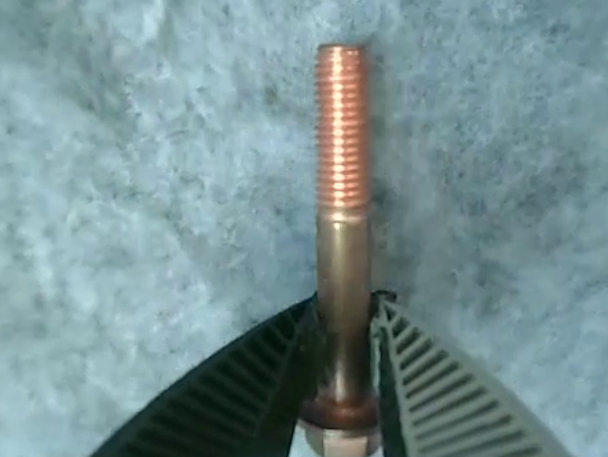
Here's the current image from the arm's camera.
The distance from the copper bolt at 343,219 to point 439,174 is 2.6 cm.
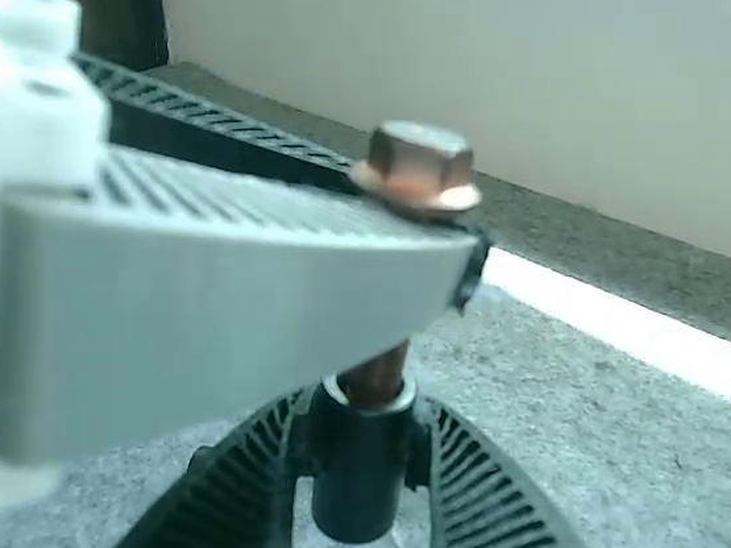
The distance from the dark sleeve at 356,486 to point 119,52 is 70.0 cm.
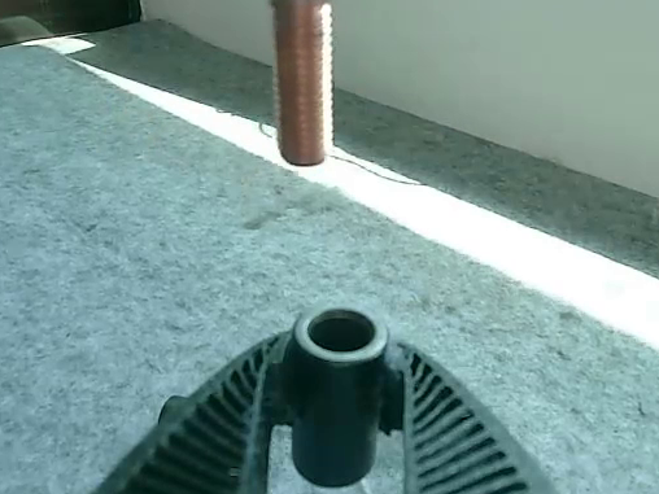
The distance from point 96,449 to the sleeve at 336,396 is 16.0 cm.
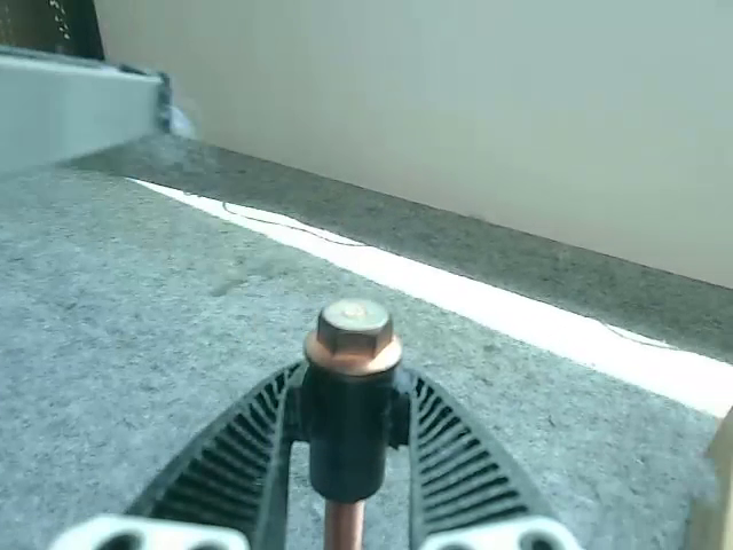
The distance from the black sleeve at 345,440 to point 600,392 is 23.1 cm.
